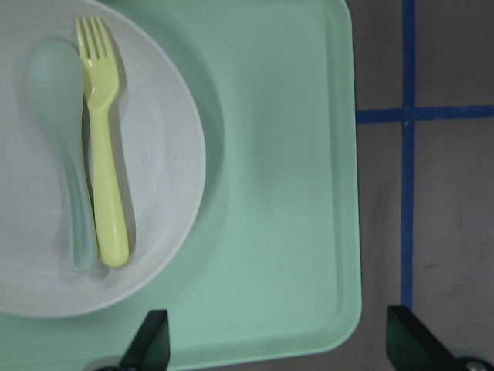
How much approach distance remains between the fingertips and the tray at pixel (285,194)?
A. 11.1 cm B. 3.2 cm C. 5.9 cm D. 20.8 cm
A

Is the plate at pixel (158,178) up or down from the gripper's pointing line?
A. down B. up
B

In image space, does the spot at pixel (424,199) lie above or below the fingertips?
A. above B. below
A

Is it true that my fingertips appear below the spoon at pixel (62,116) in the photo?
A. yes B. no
A

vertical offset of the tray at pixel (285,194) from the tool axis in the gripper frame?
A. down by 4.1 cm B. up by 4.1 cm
B

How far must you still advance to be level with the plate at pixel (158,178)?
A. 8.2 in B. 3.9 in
B

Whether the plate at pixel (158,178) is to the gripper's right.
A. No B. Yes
A

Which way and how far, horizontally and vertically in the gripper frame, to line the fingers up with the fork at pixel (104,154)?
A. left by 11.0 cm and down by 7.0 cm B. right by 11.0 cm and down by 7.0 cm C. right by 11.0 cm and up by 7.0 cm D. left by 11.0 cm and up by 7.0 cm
D

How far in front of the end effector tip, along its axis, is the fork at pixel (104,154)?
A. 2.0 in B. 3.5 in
B

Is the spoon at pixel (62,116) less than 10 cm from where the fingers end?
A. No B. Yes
A

